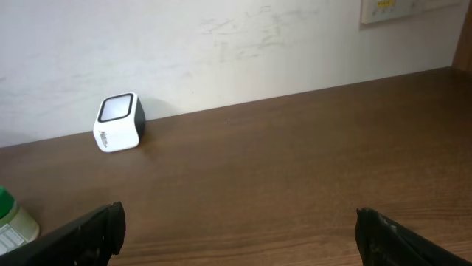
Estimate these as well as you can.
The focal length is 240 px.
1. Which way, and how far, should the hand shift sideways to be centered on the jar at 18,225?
28.3 cm to the left.
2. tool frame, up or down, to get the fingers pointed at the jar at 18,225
Down.
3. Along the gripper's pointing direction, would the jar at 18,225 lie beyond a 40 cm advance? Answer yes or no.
No.
